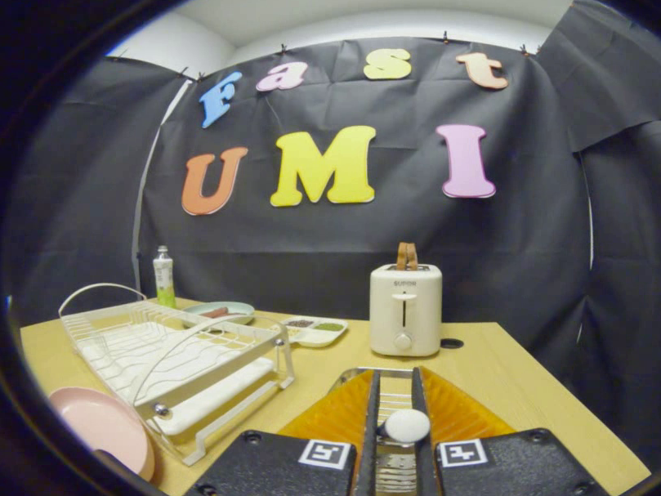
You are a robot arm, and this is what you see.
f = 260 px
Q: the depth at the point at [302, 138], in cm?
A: Approximately 83.0 cm.
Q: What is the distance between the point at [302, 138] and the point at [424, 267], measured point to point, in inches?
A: I'd say 26.0 in.
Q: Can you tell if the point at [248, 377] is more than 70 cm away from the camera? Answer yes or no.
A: no
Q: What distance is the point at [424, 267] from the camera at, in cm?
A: The camera is 46.4 cm from the point at [424, 267].
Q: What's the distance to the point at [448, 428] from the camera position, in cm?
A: I'd say 6.8 cm.
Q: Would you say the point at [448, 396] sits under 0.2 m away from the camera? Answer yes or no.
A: yes
